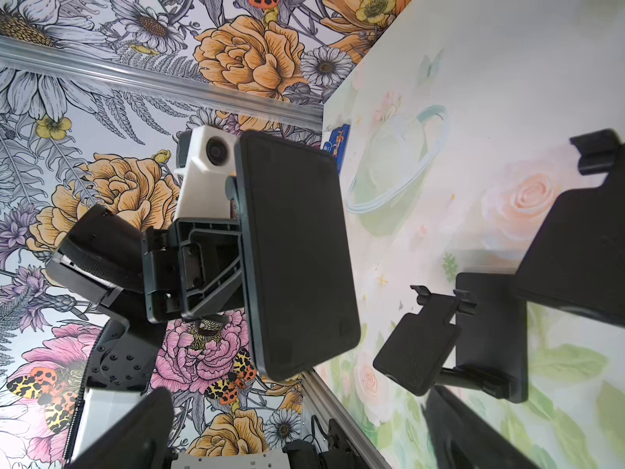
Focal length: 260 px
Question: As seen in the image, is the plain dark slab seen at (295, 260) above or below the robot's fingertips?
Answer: In the image, the plain dark slab seen at (295, 260) is above the robot's fingertips.

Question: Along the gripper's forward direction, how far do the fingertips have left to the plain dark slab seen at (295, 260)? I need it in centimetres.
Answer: Only counting the approach direction, the plain dark slab seen at (295, 260) is forward of the fingertip plane by 5.6 centimetres.

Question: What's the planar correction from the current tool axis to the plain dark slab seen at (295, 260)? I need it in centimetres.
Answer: The sideways and vertical offset from the gripper's axis to the plain dark slab seen at (295, 260) is 0.2 centimetres left and 2.0 centimetres up.

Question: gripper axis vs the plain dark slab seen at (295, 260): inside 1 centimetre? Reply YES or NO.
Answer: NO

